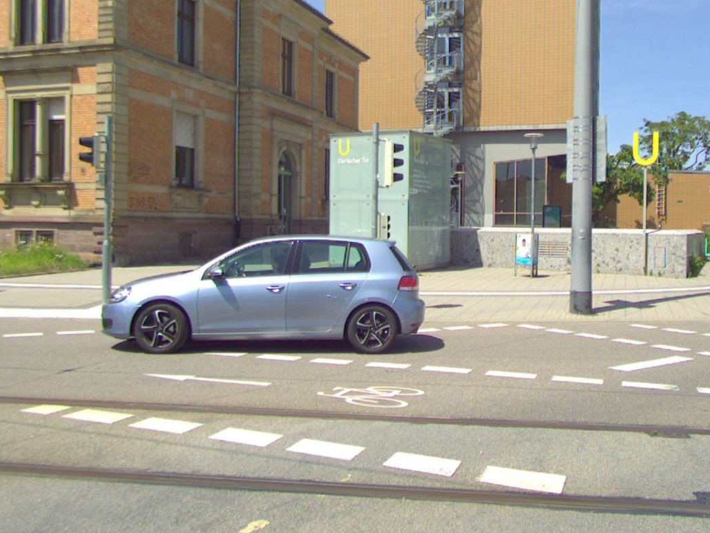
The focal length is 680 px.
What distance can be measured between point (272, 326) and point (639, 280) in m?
13.7

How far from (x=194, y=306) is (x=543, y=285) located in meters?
11.3

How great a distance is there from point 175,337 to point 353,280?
2.25 meters

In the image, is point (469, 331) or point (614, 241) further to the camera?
point (614, 241)

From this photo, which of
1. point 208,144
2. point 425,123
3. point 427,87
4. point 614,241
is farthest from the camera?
point 425,123

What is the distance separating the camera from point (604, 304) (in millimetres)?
13995

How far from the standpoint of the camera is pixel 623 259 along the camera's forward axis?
69.6 feet

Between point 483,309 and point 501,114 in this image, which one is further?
point 501,114

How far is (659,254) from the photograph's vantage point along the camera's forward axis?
20.7 meters

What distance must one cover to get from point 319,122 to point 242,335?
89.4 ft

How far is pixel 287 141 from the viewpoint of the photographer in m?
29.8

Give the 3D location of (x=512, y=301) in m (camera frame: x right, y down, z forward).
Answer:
(3.34, 0.72, 14.26)

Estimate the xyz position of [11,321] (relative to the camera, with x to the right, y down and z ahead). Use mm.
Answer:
(-5763, 870, 12031)

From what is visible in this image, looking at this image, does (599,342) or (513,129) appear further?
(513,129)

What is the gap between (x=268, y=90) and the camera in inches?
1117

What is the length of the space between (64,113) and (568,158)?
16.0 metres

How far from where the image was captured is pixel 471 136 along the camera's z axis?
45.1 meters

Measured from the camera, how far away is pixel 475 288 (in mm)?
16475

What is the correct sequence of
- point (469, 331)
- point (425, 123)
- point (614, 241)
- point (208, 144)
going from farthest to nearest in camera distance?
point (425, 123), point (208, 144), point (614, 241), point (469, 331)

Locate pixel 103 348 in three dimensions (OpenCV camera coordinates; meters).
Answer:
(-3.16, 0.98, 8.91)

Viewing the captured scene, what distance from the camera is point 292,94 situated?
30478mm

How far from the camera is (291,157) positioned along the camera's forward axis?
30665 mm

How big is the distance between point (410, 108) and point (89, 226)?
94.9 ft
